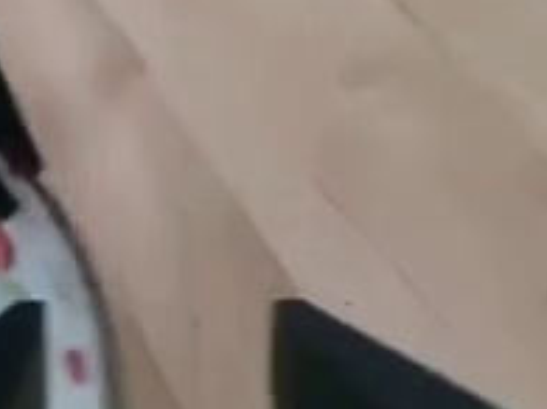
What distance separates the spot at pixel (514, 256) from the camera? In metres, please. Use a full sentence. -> From the viewpoint of this photo, the spot at pixel (514, 256) is 0.283 m away.
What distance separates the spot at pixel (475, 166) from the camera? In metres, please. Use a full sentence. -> Relative to the camera, the spot at pixel (475, 166) sits at a depth of 0.303 m.
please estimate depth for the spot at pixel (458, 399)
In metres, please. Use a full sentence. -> Looking through the camera, the spot at pixel (458, 399) is about 0.082 m away.
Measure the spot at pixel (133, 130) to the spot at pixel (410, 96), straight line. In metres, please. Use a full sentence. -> The segment joining the spot at pixel (133, 130) and the spot at pixel (410, 96) has a length of 0.093 m.
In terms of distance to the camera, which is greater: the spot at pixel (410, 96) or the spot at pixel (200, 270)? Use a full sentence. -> Of the spot at pixel (410, 96) and the spot at pixel (200, 270), the more remote from the camera is the spot at pixel (410, 96).
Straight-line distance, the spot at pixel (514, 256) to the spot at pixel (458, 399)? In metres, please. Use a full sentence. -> Between the spot at pixel (514, 256) and the spot at pixel (458, 399), the distance is 0.208 m.
